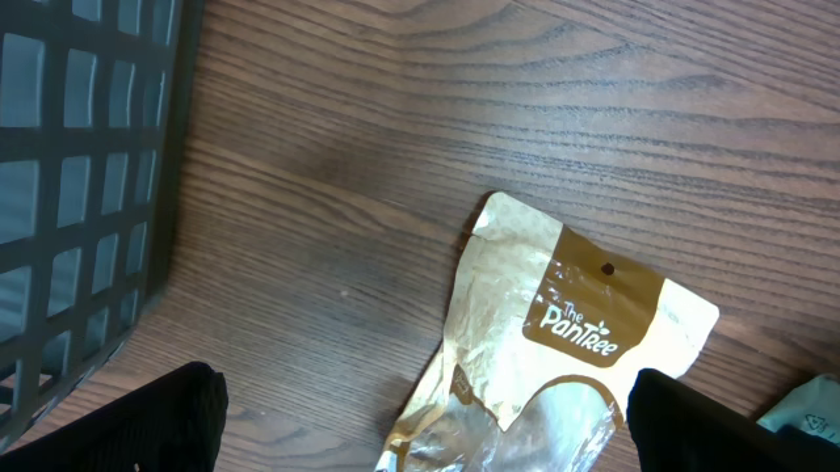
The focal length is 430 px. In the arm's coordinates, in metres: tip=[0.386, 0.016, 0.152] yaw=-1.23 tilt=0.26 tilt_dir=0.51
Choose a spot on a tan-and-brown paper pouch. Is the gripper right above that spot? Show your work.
Tan-and-brown paper pouch: at (567, 319)
Where the gripper would land: (432, 242)
Error right in the picture ≈ 0.074 m
Error up in the picture ≈ -0.035 m
Picture right, in the arm's axes = (cos(yaw), sin(yaw)) = (cos(-1.23), sin(-1.23)) = (0.334, -0.942)
Picture up, in the arm's axes = (-sin(yaw), cos(yaw)) = (0.942, 0.334)
Move = error right × picture right + error up × picture up = 0.074 × (0.334, -0.942) + (-0.035) × (0.942, 0.334) = (-0.008, -0.081) m
Goal = tip + move = (0.386, 0.016) + (-0.008, -0.081) = (0.378, -0.065) m
Distance to move = √((-0.008)² + (-0.081)²) = 0.081 m
Lined up (within 0.02 m)? 0.081 ≥ 0.02, so no
